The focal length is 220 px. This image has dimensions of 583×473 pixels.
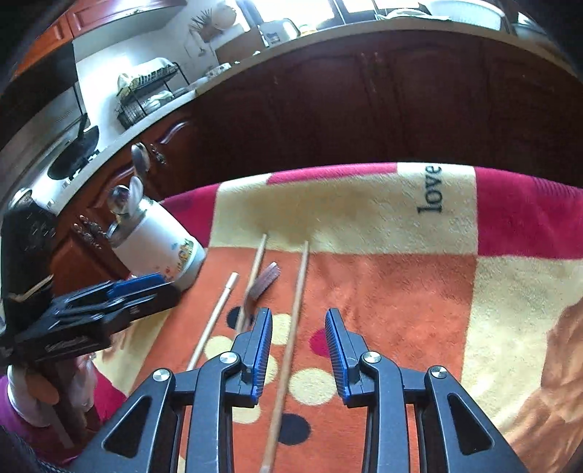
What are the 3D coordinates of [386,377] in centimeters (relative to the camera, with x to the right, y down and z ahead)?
(3.3, 4.2, 6.6)

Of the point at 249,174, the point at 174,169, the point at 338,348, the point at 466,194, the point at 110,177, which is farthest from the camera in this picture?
the point at 249,174

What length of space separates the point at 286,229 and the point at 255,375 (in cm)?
20.9

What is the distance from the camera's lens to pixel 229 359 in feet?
0.255

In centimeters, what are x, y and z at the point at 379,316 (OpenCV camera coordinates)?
(7.2, 4.8, 17.5)

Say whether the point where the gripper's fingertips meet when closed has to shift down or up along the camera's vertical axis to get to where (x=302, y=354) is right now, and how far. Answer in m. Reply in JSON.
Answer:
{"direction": "down", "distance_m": 0.046}

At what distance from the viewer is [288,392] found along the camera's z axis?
0.162 m

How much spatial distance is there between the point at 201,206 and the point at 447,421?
388 mm

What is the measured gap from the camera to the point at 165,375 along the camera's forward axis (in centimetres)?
6.4

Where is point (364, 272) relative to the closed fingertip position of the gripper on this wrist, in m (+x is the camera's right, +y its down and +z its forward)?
(0.065, -0.023, 0.073)

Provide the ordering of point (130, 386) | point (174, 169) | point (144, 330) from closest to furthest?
1. point (130, 386)
2. point (144, 330)
3. point (174, 169)

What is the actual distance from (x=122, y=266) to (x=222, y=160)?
741 mm

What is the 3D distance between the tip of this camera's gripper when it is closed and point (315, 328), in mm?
70

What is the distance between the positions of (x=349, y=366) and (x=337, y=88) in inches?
35.20

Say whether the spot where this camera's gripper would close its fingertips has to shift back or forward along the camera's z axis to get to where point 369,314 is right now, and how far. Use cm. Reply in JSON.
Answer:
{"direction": "forward", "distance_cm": 5.0}

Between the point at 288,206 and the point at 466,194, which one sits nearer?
the point at 466,194

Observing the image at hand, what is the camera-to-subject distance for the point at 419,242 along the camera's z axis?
184mm

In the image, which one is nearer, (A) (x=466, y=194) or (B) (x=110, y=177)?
(A) (x=466, y=194)

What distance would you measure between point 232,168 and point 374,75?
2.894ft

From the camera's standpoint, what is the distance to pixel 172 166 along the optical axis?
83.2 cm

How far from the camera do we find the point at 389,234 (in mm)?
199

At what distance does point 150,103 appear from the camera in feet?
2.857

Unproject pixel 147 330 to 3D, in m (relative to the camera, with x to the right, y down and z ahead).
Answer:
(-0.215, 0.106, 0.269)

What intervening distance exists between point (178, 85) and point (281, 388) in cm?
177.3

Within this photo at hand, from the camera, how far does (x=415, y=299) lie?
0.553ft

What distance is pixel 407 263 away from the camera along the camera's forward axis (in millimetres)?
186

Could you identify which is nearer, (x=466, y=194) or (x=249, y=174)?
(x=466, y=194)
